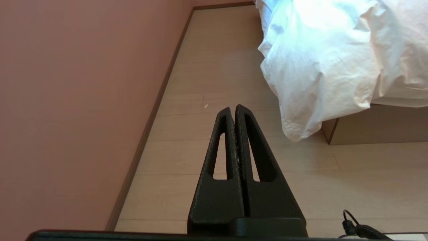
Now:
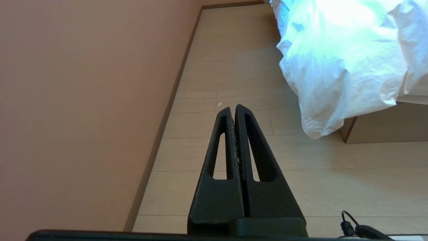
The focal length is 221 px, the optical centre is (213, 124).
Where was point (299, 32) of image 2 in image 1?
[278, 34]
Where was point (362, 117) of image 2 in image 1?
[343, 119]
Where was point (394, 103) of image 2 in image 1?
[368, 106]
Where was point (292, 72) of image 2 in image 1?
[272, 74]
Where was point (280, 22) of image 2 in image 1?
[264, 24]
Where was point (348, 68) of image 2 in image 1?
[323, 71]
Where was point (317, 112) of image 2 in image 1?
[296, 115]
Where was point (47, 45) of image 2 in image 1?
[10, 50]
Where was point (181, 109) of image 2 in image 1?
[168, 111]
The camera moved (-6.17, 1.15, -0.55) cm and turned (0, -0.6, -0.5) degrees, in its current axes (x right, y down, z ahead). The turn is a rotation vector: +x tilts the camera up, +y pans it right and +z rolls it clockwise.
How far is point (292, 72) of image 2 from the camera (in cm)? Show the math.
Same point in image 1: (272, 74)
Lens distortion: small
Corrected for the turn = (272, 74) rotated by (0, 0.6, 0.5) degrees = (275, 74)
Shift in x = 275 - 292 = -17 px
Pixels from centre = 275 - 213 = 62 px
Depth = (focal length * move right - pixels from centre * move ahead) / shift = (221 * (-6.17) - 62 * (-0.55)) / (-17) = (-1363.57 - (-34.1)) / (-17) = -1329.47 / (-17) = 78.2 cm
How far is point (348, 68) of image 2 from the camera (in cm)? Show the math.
Same point in image 1: (323, 71)
Lens distortion: small
Corrected for the turn = (323, 71) rotated by (0, 0.6, 0.5) degrees = (326, 72)
Shift in x = 326 - 348 = -22 px
Pixels from centre = 326 - 213 = 113 px
Depth = (focal length * move right - pixels from centre * move ahead) / shift = (221 * (-6.17) - 113 * (-0.55)) / (-22) = (-1363.57 - (-62.15)) / (-22) = -1301.42 / (-22) = 59.2 cm
